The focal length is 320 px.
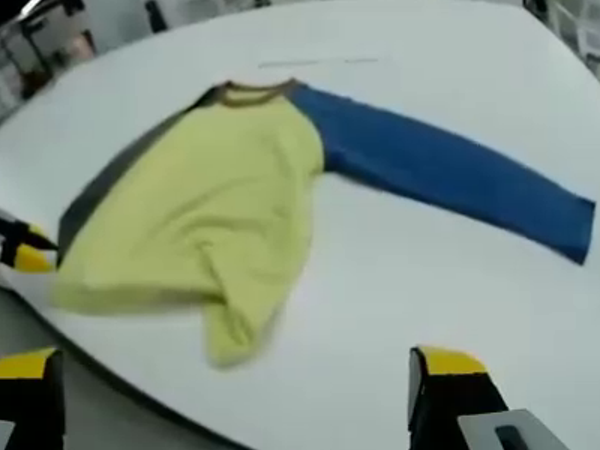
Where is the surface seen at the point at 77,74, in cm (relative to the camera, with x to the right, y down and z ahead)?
(-114.2, -81.6, 124.4)

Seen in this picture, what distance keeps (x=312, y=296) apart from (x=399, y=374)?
0.091 metres

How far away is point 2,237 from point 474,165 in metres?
0.517

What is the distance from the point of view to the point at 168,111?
0.527 metres

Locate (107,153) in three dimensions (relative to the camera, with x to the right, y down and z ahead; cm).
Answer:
(-33.4, -12.7, 47.5)

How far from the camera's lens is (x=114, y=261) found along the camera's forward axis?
0.939ft

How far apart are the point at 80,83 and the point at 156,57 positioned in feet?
1.609

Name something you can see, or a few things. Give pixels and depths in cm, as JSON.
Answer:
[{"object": "table", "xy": [479, 305], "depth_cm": 20.9}]

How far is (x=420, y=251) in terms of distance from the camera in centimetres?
25.0

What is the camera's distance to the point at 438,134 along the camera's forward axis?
336mm

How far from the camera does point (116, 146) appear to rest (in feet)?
1.597

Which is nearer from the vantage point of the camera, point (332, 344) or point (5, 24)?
point (332, 344)

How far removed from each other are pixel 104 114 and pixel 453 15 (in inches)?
36.74

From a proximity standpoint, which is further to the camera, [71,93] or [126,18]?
[126,18]

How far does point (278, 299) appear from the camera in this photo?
0.239m

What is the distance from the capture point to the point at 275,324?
23.2 centimetres

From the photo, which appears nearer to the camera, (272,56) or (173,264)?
(173,264)

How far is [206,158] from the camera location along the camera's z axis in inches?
15.15
